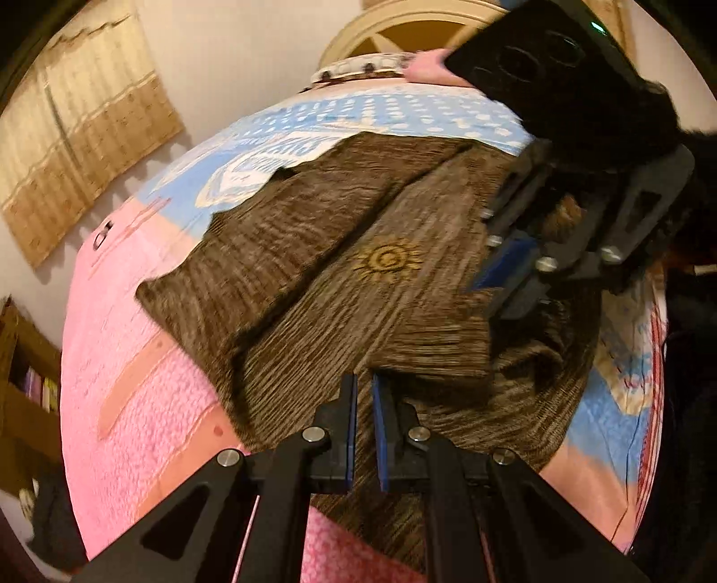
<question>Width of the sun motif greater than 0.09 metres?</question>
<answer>No</answer>
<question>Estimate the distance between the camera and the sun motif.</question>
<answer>0.205 metres</answer>
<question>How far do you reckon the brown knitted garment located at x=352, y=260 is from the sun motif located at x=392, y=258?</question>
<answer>0.031 metres</answer>
